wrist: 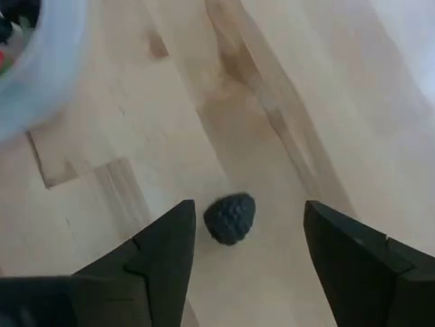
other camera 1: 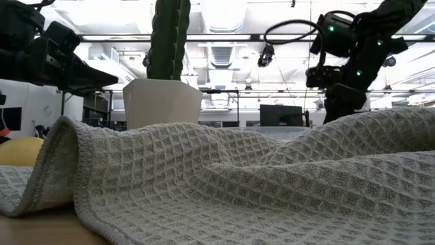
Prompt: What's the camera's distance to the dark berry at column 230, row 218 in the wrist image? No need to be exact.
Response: 14 cm

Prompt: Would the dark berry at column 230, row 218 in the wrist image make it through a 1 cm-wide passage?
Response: no

